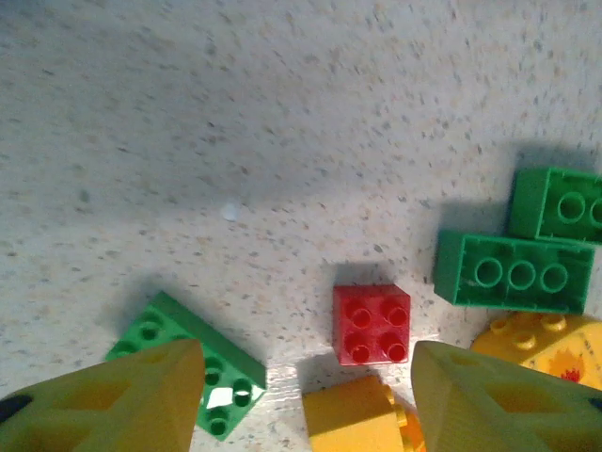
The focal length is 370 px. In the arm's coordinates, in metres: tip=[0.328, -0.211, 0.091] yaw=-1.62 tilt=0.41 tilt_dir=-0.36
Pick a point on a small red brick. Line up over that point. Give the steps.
Small red brick: pixel (372, 323)
Where the gripper would land: (284, 283)
Offset right in the picture ≈ 0.037 m
Offset up in the picture ≈ -0.013 m
Picture right, in the arm's axes = (cos(yaw), sin(yaw)) = (cos(-1.62), sin(-1.62)) = (-0.049, -0.999)
Picture up, in the arm's axes = (-sin(yaw), cos(yaw)) = (0.999, -0.049)
Move = offset right × picture right + offset up × picture up = 0.037 × (-0.049, -0.999) + (-0.013) × (0.999, -0.049) = (-0.015, -0.036) m
Target = tip + move = (0.328, -0.211) + (-0.015, -0.036) = (0.313, -0.247) m
Distance to move = √((-0.015)² + (-0.036)²) = 0.039 m
Lined up before the move (within 0.02 m)? 0.039 ≥ 0.02, so no
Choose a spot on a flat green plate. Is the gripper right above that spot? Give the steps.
Flat green plate: pixel (230, 363)
Where the gripper would land: (284, 283)
Offset right in the picture ≈ -0.025 m
Offset up in the picture ≈ -0.030 m
Picture right, in the arm's axes = (cos(yaw), sin(yaw)) = (cos(-1.62), sin(-1.62)) = (-0.049, -0.999)
Picture up, in the arm's axes = (-sin(yaw), cos(yaw)) = (0.999, -0.049)
Move = offset right × picture right + offset up × picture up = -0.025 × (-0.049, -0.999) + (-0.030) × (0.999, -0.049) = (-0.029, 0.026) m
Target = tip + move = (0.328, -0.211) + (-0.029, 0.026) = (0.299, -0.185) m
Distance to move = √((-0.029)² + 0.026²) = 0.039 m
Lined up (within 0.02 m)? 0.039 ≥ 0.02, so no
